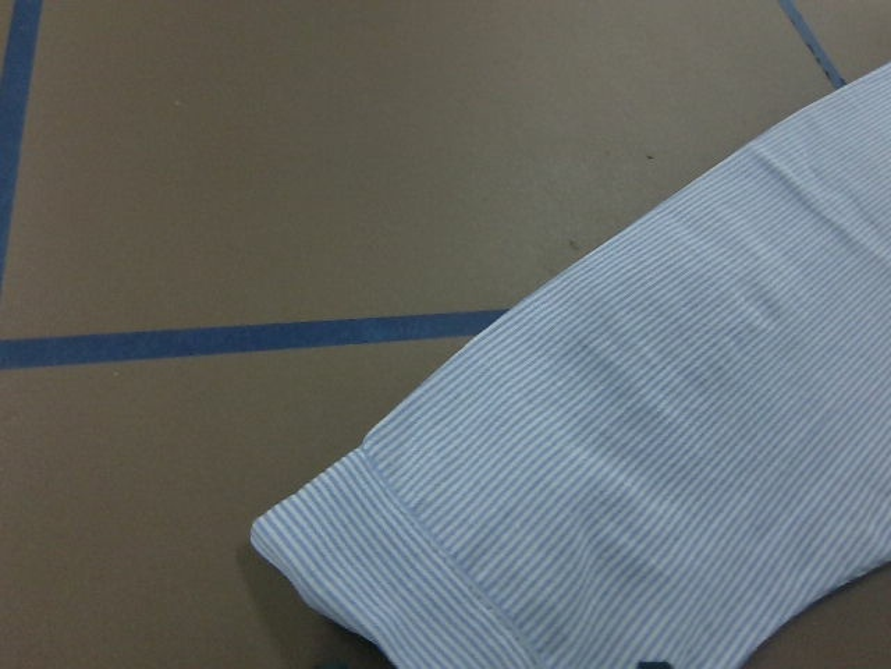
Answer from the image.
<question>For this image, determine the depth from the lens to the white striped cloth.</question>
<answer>22.3 centimetres</answer>
